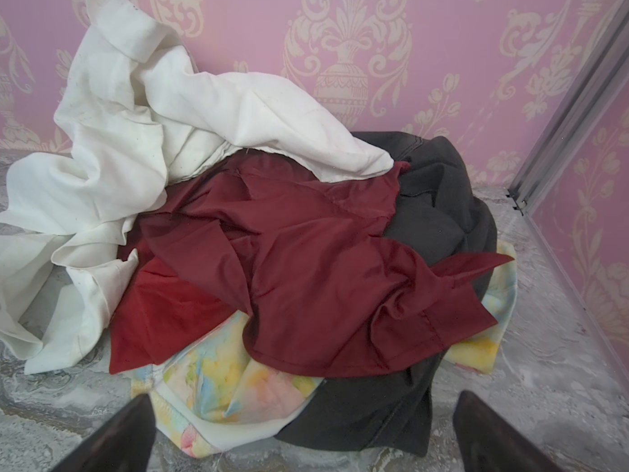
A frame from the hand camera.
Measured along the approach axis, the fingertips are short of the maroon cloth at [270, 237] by 197 millimeters.
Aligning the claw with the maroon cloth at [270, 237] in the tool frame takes 26 millimeters to the left and 45 millimeters down.
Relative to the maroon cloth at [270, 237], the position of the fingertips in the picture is lower.
